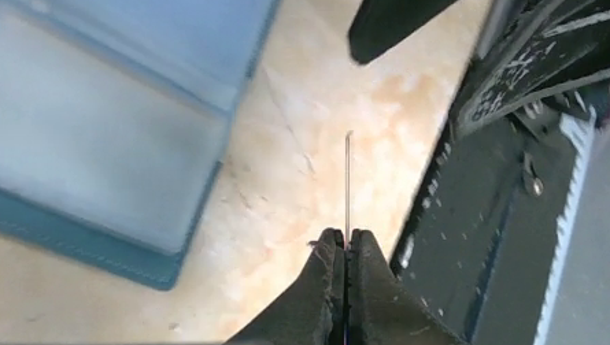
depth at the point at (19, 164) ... 21.2 cm
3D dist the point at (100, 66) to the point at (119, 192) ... 5.0 cm
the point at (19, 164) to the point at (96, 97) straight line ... 3.8 cm
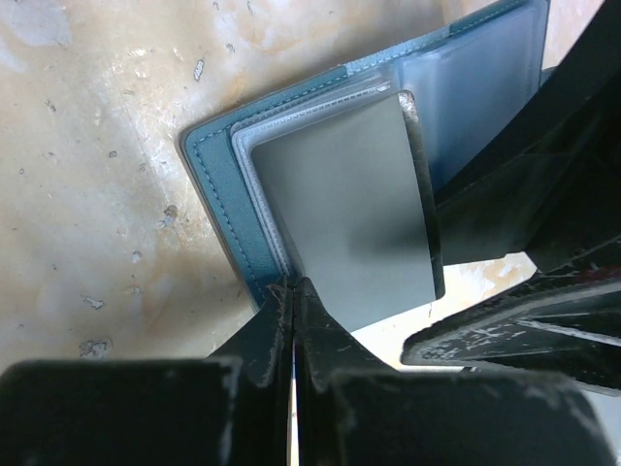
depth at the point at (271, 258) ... 14.2 cm
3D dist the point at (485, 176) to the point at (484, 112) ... 3.0 cm
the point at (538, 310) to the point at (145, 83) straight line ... 12.7 cm
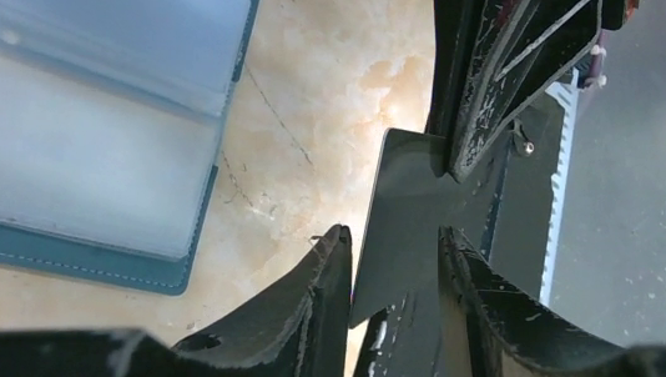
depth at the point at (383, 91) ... 31.4 cm
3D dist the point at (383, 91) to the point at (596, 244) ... 21.9 cm
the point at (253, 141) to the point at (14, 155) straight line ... 9.6 cm
